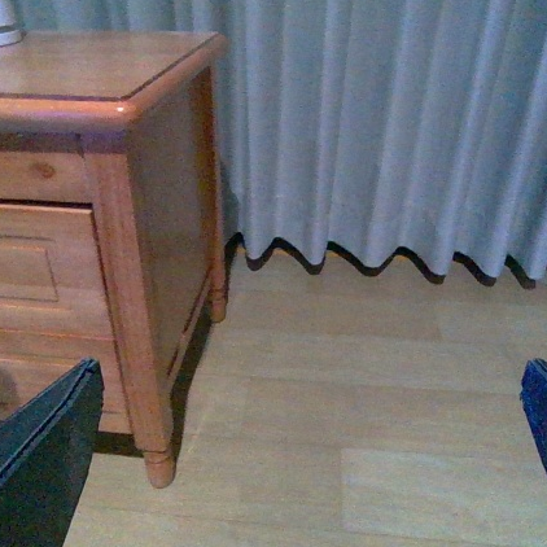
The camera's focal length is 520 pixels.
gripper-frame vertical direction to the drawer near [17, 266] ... Down.
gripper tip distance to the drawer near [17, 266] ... 17.6 in.
